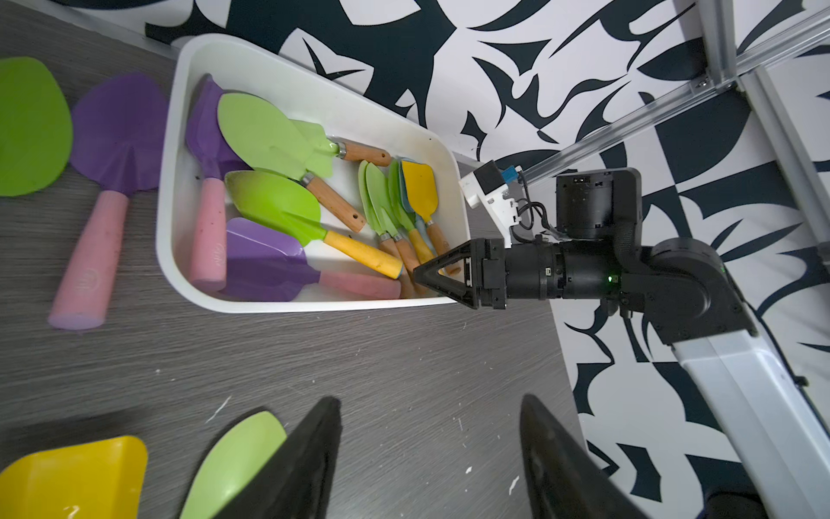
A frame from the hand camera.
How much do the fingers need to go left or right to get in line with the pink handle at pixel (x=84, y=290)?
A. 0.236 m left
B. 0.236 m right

A

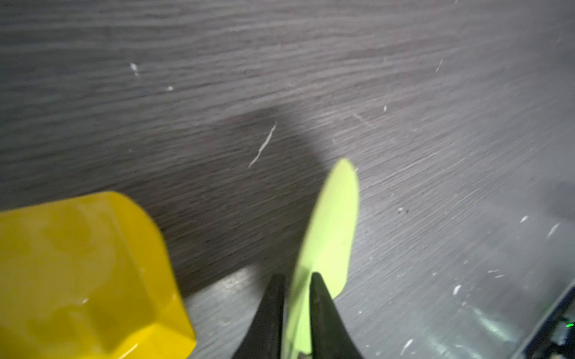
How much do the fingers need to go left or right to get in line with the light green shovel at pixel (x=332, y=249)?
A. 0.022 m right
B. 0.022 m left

A

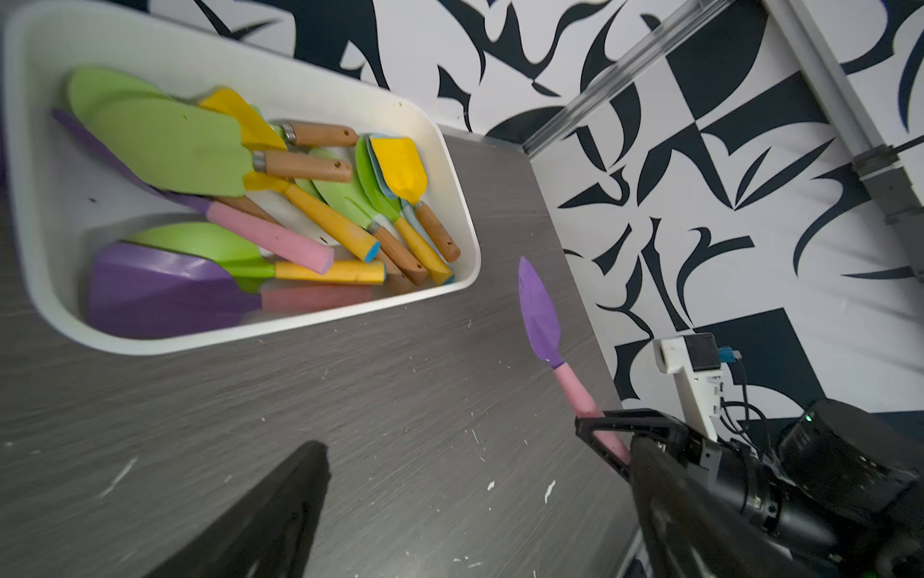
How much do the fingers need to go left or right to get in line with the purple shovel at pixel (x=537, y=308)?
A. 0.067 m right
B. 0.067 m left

A

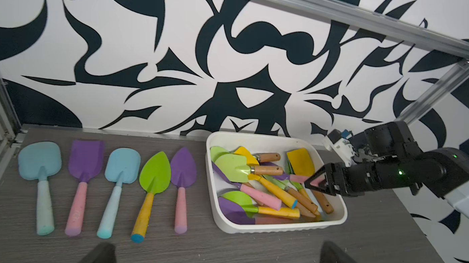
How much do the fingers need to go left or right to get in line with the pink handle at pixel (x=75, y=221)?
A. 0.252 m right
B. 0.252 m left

B

